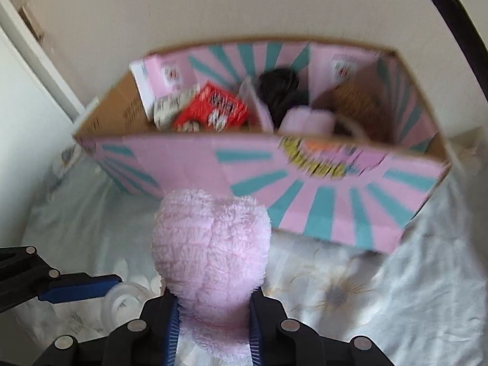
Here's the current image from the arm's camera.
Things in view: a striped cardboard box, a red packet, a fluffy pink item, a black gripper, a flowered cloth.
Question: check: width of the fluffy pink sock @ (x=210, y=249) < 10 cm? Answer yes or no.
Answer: yes

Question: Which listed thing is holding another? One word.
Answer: Gripper

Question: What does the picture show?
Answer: A black gripper holds a fluffy pink item in front of an open pink and teal striped box with assorted things inside.

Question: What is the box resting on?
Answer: A pale flowered cloth

